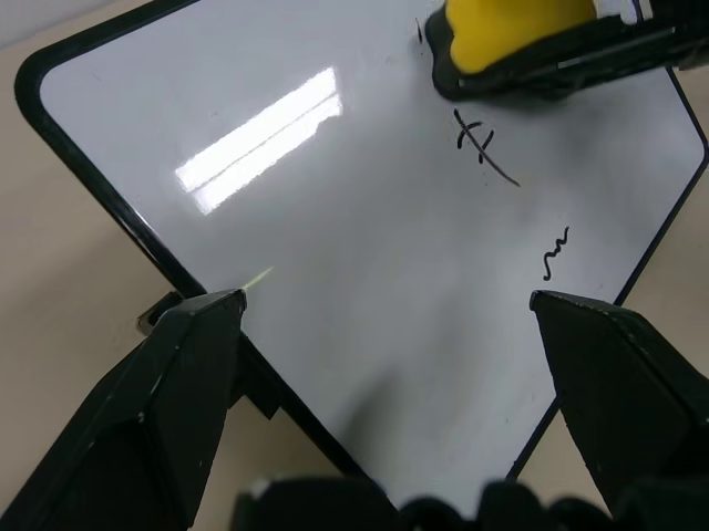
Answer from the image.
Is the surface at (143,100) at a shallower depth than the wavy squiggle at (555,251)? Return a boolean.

true

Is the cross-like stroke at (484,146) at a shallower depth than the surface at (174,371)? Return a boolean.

false

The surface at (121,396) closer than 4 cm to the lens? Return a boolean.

false

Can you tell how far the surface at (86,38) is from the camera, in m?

That's 0.109 m.

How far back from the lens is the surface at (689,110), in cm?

About 25.0 cm.

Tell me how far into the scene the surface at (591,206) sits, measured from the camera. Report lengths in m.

It's about 0.197 m away.

